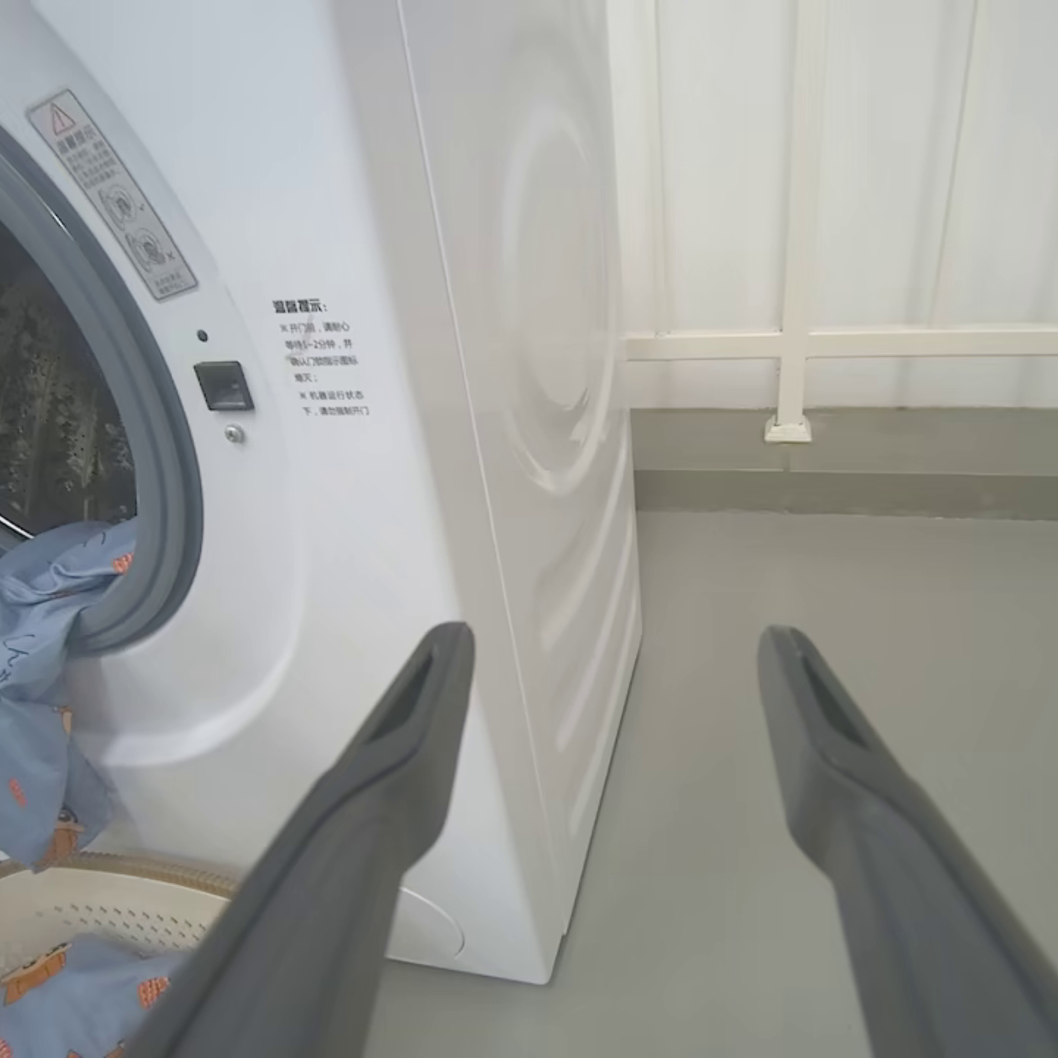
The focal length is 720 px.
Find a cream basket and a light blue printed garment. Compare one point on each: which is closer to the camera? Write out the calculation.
Cream basket: at (147, 901), depth ≈ 51.7 cm
Light blue printed garment: at (30, 781), depth ≈ 43.0 cm
Depths: 43.0 < 51.7
Closer to the camera: light blue printed garment
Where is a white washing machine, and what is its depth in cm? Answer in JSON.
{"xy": [115, 259], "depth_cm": 29.7}
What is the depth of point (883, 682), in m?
0.790
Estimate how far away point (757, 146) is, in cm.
101.5
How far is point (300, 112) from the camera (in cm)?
23.4
